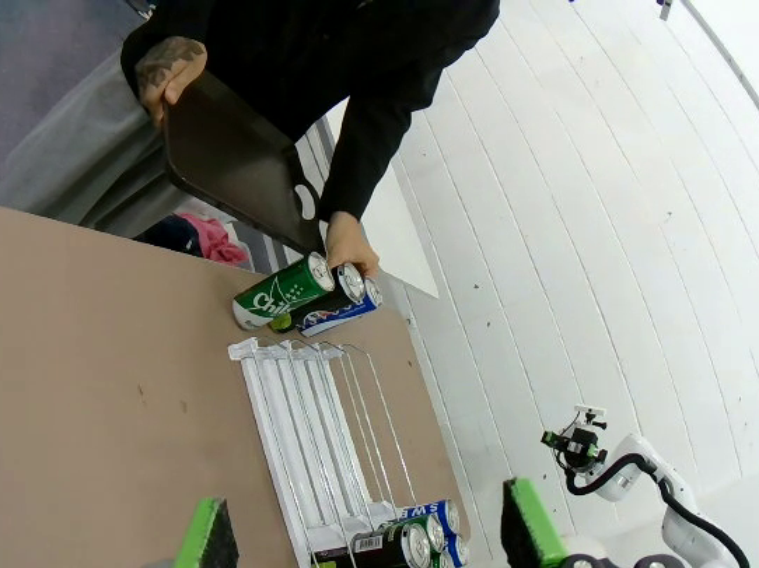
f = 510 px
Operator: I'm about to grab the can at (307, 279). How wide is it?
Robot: 0.047m
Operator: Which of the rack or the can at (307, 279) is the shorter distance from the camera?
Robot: The can
